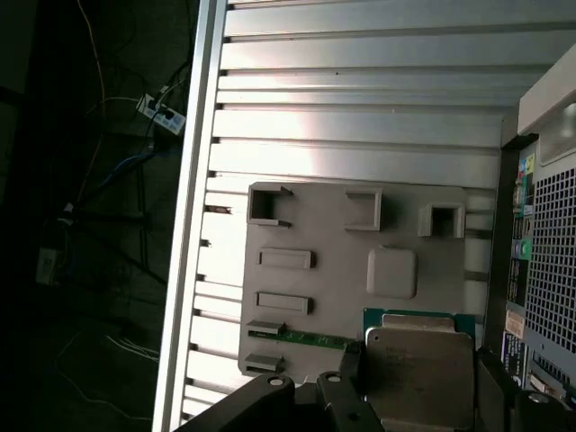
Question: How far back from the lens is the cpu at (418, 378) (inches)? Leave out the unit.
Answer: 4.5

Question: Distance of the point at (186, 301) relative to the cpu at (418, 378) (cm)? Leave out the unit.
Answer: 31.9

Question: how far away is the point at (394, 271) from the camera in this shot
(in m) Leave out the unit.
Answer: 0.196

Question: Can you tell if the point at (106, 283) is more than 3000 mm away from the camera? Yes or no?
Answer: no

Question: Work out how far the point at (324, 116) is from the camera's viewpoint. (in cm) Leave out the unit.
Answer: 34.9

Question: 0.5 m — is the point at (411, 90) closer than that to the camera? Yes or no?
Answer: yes

